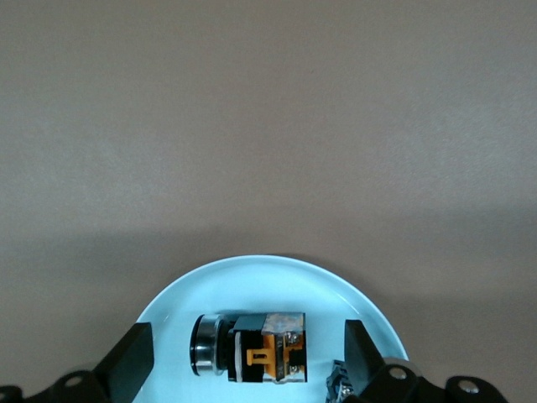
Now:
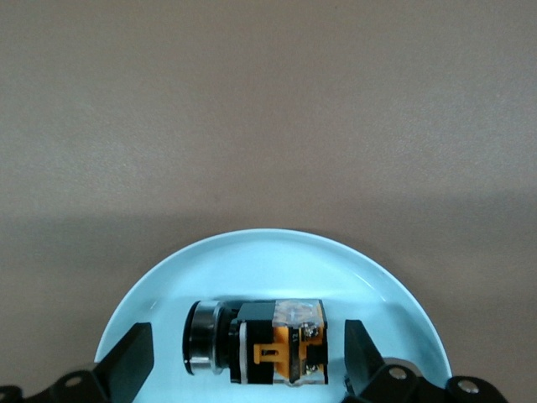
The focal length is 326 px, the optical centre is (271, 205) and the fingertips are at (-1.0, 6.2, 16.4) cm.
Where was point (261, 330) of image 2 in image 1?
[253, 337]
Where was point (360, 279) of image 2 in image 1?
[337, 295]
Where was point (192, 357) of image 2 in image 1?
[197, 361]
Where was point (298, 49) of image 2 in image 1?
[282, 106]
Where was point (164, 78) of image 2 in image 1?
[173, 131]
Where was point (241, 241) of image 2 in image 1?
[238, 265]
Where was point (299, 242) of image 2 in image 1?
[286, 265]
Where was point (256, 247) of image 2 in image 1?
[250, 269]
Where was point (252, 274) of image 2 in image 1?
[248, 292]
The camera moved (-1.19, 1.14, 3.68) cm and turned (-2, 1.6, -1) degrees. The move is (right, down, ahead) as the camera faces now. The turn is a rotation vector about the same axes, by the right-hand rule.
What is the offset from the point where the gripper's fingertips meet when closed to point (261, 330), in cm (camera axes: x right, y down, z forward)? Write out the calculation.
Same point in image 1: (253, 337)
Lens distortion: small
Without the rotation = (253, 337) rotated by (2, -1.6, 1) degrees = (242, 324)
Disparity in x = 242 − 261 = -19 px
Pixels from centre = 242 − 271 = -29 px
Depth = (focal length × move right − pixels from centre × move ahead) / disparity = (326 × (-1.19) − (-29) × 3.68) / (-19) = (-387.94 − (-106.72)) / (-19) = -281.22 / (-19) = 14.8 cm
Right of the camera = (x − centre x) × depth / focal length = (261 − 271) × 14.8 / 326 = -0.5 cm
Down from the camera = (y − centre y) × depth / focal length = (330 − 205) × 14.8 / 326 = 5.7 cm
From the fingertips = (right, down, depth) − fingertips = (-0.5, 5.7, 14.8) − (-1.0, 6.2, 16.4) = (0.5, -0.5, -1.6) cm
Would the fingertips close on that exact spot? yes
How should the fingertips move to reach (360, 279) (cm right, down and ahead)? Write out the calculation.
Same point in image 1: (337, 295)
Lens distortion: small
Without the rotation = (337, 295) rotated by (2, -1.6, 1) degrees = (326, 283)
Disparity in x = 326 − 360 = -34 px
Pixels from centre = 326 − 271 = 55 px
Depth = (focal length × move right − pixels from centre × move ahead) / disparity = (326 × (-1.19) − 55 × 3.68) / (-34) = (-387.94 − 202.4) / (-34) = -590.34 / (-34) = 17.4 cm
Right of the camera = (x − centre x) × depth / focal length = (360 − 271) × 17.4 / 326 = 4.8 cm
Down from the camera = (y − centre y) × depth / focal length = (279 − 205) × 17.4 / 326 = 3.9 cm
From the fingertips = (right, down, depth) − fingertips = (4.8, 3.9, 17.4) − (-1.0, 6.2, 16.4) = (5.8, -2.3, 1.0) cm
Would the fingertips close on that exact spot? no
